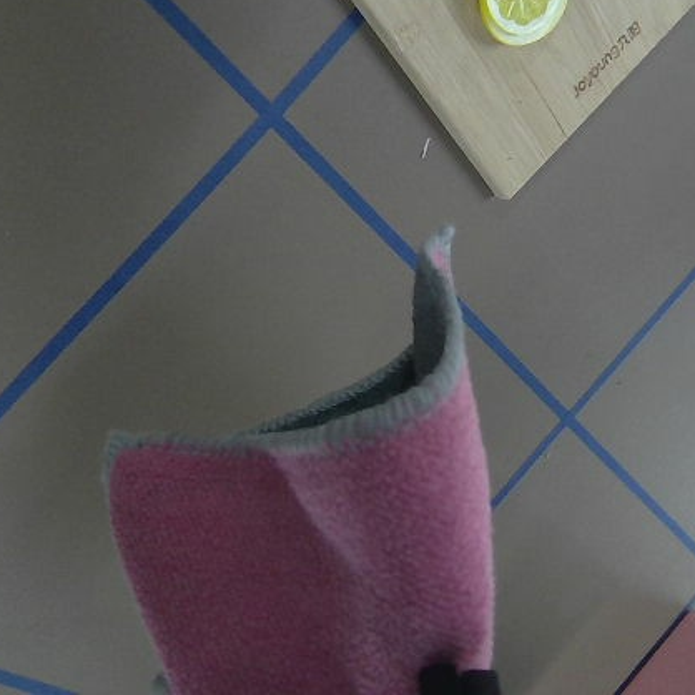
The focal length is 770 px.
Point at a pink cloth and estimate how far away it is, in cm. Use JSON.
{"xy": [308, 552], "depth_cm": 16.4}
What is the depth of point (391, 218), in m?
0.532
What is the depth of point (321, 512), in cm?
15.8
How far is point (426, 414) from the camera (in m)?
0.147
